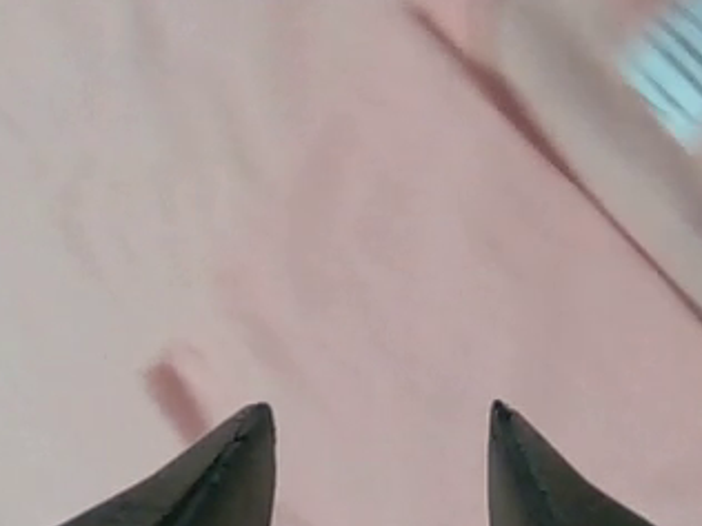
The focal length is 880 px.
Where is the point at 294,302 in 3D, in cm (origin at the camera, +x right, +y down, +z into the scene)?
(-1.8, 1.3, 28.5)

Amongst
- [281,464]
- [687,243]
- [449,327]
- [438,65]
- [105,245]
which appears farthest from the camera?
[105,245]

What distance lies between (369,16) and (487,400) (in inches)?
4.42

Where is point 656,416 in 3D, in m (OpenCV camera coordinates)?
(0.080, 0.040, 0.221)

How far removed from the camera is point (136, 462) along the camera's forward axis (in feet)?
1.198

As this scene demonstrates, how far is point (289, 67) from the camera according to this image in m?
0.260

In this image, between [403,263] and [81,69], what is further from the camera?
[81,69]

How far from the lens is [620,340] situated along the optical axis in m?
0.221

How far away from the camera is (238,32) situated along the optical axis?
26.7 centimetres

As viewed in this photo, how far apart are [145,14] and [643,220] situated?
17.2cm

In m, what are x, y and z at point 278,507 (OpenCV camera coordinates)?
(-0.026, 0.090, 0.320)

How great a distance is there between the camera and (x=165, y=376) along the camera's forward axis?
1.104ft

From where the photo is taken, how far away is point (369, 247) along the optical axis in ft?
0.855

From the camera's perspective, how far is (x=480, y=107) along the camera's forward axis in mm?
227

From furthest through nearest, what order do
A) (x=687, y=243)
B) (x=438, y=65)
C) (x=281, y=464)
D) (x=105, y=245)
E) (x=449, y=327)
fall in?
(x=105, y=245) → (x=281, y=464) → (x=449, y=327) → (x=438, y=65) → (x=687, y=243)

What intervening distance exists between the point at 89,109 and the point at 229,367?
0.103m

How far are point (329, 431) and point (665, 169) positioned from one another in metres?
0.144

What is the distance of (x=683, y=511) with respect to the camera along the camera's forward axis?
0.224 metres

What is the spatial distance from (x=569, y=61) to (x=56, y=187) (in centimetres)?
21.2

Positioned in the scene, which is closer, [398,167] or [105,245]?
[398,167]

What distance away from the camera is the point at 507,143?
0.225 m

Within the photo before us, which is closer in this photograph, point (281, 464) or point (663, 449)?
point (663, 449)
